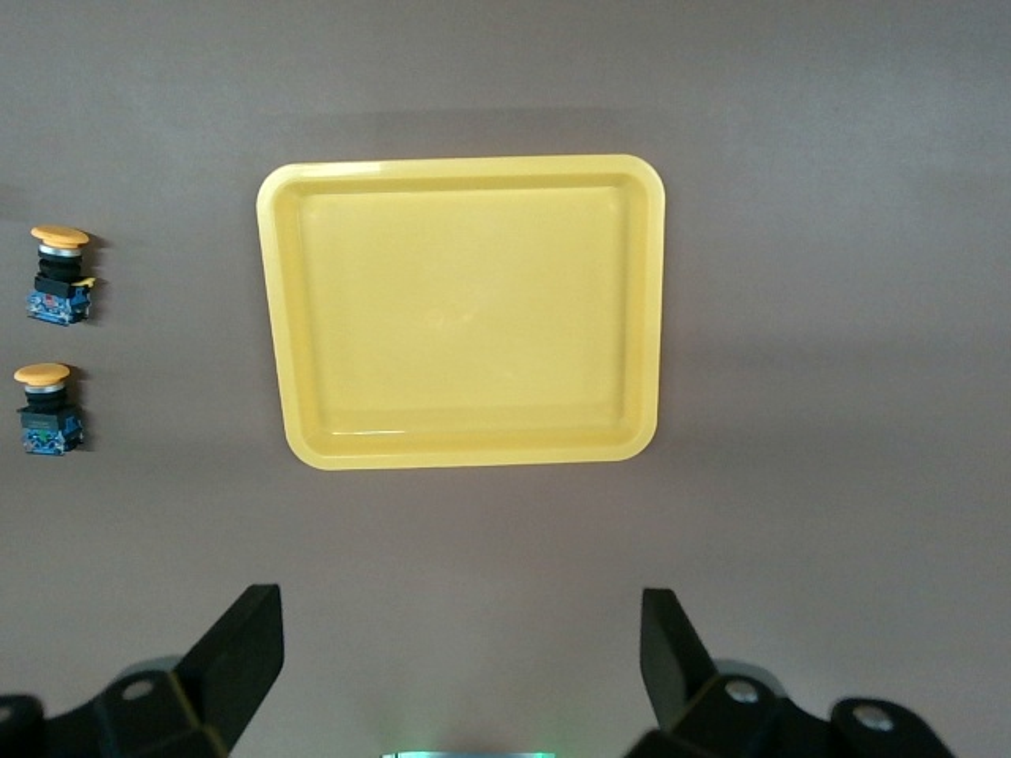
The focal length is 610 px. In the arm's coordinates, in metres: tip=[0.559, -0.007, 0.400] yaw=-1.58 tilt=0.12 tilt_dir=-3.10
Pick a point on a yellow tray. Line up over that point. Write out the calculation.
Yellow tray: pixel (466, 308)
Going straight down, the gripper lands at: (490, 344)
Error right in the picture: about -0.020 m
Error up in the picture: about 0.033 m
Picture right, in the arm's axes = (cos(yaw), sin(yaw)) = (cos(-1.58), sin(-1.58)) = (-0.009, -1.000)
Picture up, in the arm's axes = (-sin(yaw), cos(yaw)) = (1.000, -0.009)
Move = error right * picture right + error up * picture up = -0.020 * (-0.009, -1.000) + 0.033 * (1.000, -0.009) = (0.033, 0.020) m
New position = tip + move = (0.559, -0.007) + (0.033, 0.020) = (0.592, 0.013) m
Distance to move = sqrt(0.033^2 + 0.020^2) = 0.039 m
Lined up already (within 0.02 m)? 0.039 >= 0.02, so no
